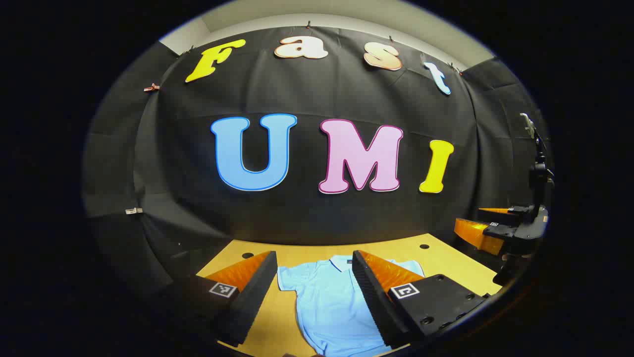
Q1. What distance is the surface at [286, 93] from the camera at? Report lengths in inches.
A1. 19.8

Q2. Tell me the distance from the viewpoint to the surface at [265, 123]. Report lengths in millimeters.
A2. 506

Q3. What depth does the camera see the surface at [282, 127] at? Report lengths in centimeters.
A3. 51.8

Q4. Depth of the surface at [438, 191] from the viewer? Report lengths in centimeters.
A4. 65.4

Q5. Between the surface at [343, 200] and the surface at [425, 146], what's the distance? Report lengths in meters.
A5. 0.482

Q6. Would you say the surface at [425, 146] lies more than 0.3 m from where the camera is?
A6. Yes

